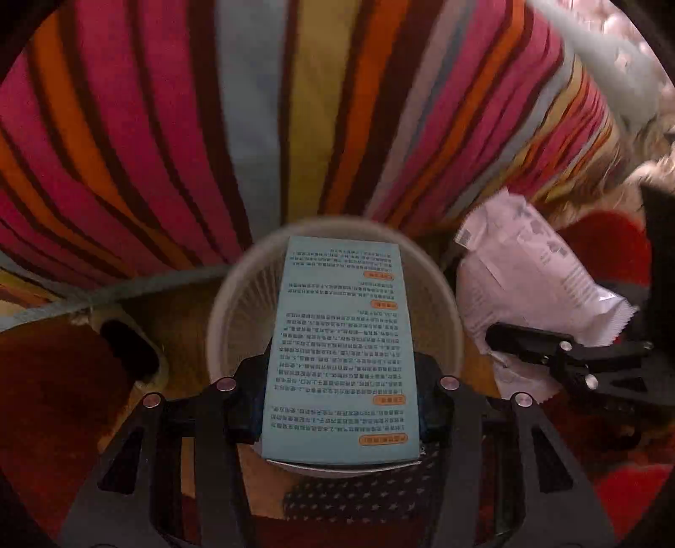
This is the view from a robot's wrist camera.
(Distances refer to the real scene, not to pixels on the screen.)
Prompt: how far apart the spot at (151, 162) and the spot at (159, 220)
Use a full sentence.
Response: The direct distance between the spot at (151, 162) and the spot at (159, 220) works out to 59 mm.

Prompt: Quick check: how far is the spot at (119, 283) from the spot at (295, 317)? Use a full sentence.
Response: The estimated distance from the spot at (295, 317) to the spot at (119, 283) is 282 mm.

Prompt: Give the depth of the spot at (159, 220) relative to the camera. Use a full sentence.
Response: The range from the camera to the spot at (159, 220) is 160 mm.

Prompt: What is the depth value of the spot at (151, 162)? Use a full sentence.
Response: Looking through the camera, the spot at (151, 162) is about 113 mm away.

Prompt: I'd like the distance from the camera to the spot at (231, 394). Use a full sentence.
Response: The camera sees the spot at (231, 394) at a depth of 63 mm.

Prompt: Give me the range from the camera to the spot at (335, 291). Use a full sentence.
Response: The spot at (335, 291) has a depth from the camera of 82 mm.

